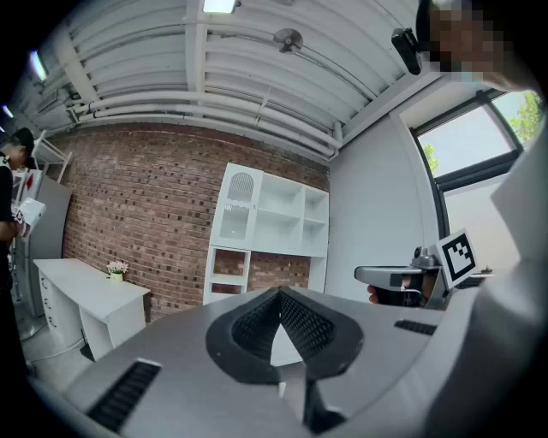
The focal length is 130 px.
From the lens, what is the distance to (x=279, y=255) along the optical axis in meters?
1.305

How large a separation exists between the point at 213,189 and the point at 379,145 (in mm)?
1819

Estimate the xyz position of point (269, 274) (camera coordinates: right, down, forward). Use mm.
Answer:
(-63, 557, 1232)

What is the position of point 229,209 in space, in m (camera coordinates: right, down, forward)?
(-0.338, -0.070, 0.903)

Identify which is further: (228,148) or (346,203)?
(346,203)

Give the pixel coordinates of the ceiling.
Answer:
(240,93)

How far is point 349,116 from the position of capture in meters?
1.247

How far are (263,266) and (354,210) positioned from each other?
3.840 ft

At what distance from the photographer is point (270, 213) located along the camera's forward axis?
107.1cm

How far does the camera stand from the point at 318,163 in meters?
1.729

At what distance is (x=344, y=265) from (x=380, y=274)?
141.1 centimetres

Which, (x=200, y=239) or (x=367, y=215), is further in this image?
(x=367, y=215)

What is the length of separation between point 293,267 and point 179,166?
160.3 centimetres

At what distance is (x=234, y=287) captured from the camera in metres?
1.091

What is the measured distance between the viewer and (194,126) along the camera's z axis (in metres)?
1.196

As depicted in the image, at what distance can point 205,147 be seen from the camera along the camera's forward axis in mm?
1208

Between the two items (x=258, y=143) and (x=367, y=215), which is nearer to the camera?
(x=367, y=215)

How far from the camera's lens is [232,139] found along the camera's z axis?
1337 millimetres
